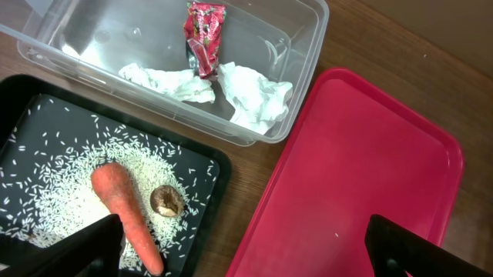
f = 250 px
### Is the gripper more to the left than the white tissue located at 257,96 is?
yes

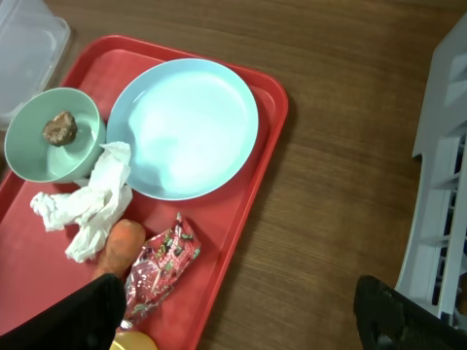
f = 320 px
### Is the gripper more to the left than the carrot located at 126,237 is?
no

